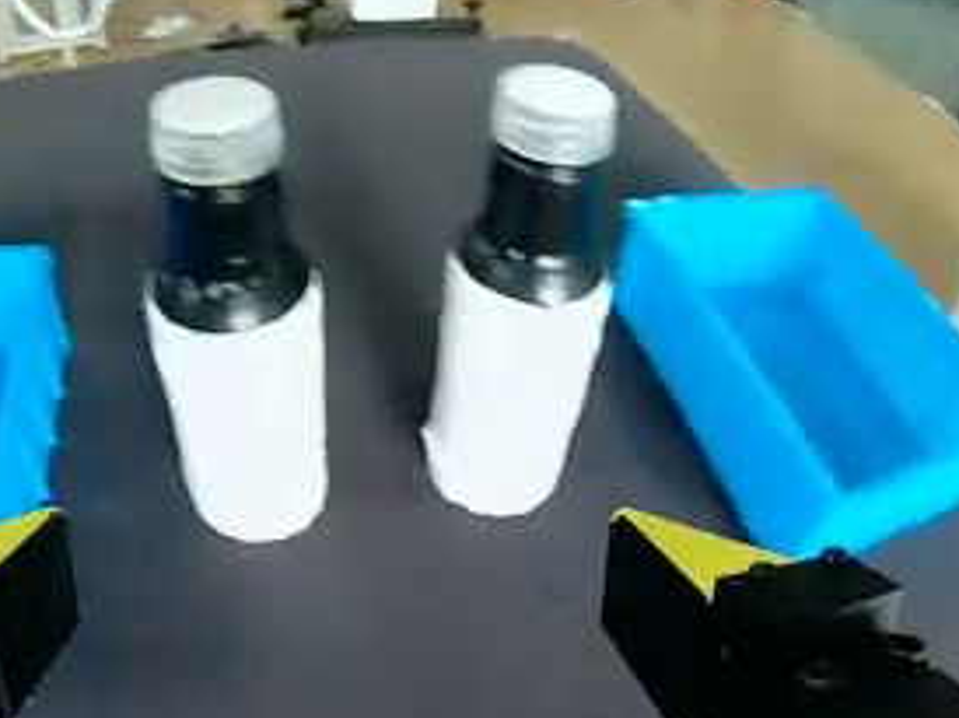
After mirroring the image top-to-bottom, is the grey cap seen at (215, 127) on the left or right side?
left
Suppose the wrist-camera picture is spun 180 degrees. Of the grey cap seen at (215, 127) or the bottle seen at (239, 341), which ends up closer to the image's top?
the bottle
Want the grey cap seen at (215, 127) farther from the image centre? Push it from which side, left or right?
right
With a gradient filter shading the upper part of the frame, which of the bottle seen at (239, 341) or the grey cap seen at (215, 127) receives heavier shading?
the grey cap
